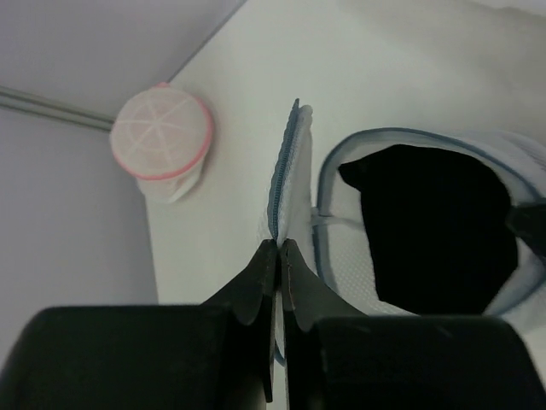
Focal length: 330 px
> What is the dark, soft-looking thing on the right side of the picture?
It looks like a piece of black fabric, possibly a garment.
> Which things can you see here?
I can see black gripper fingers, an open white container with grey-blue trim, black fabric inside it, and a small white item with a pink rim, all on or above a pale surface.
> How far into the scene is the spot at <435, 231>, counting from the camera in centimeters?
The camera is 30.3 cm from the spot at <435, 231>.
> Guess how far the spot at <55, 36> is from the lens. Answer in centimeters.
Around 53.7 cm.
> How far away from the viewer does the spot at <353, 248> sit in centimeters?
The spot at <353, 248> sits about 34.6 cm away.
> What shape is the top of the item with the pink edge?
Its top is round.
